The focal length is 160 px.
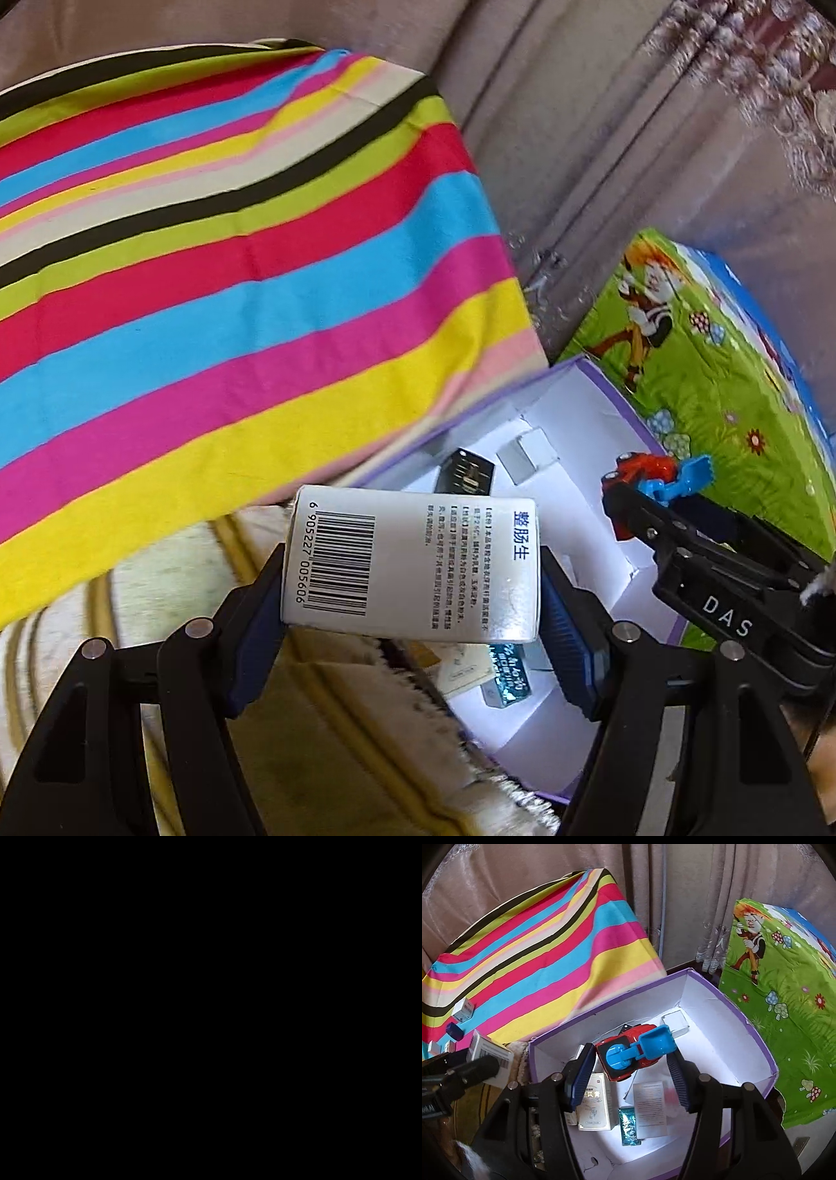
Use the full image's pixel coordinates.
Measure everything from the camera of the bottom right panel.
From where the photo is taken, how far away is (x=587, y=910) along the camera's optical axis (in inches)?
12.91

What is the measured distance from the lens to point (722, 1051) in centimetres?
26.4

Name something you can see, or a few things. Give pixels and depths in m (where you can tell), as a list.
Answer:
- small white cube [674, 1022]: 0.288 m
- paper leaflet [649, 1107]: 0.178 m
- green cartoon cloth [784, 999]
- teal packet [629, 1125]: 0.194 m
- blue cap [454, 1031]
- blue scoop [629, 1055]: 0.097 m

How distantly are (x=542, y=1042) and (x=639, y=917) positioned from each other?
587 mm

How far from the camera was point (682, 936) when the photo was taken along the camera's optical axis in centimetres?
81.1

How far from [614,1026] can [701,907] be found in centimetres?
81.7

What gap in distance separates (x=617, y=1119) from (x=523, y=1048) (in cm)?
18.8

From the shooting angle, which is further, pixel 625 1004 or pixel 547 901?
pixel 547 901

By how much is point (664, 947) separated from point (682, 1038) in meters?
0.646

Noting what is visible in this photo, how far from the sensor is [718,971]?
0.971 metres

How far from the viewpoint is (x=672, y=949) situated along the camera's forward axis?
862mm

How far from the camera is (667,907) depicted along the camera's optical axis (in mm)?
628

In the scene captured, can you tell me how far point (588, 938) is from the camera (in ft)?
0.955

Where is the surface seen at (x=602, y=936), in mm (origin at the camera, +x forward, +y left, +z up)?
(239, 46, 113)

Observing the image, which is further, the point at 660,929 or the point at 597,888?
the point at 660,929

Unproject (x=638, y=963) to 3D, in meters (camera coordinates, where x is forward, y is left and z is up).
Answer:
(0.258, -0.011, 0.068)

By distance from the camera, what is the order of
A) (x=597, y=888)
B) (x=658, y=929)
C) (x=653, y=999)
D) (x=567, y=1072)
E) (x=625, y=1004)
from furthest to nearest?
(x=658, y=929) > (x=597, y=888) > (x=653, y=999) > (x=625, y=1004) > (x=567, y=1072)

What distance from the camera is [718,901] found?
61.4cm
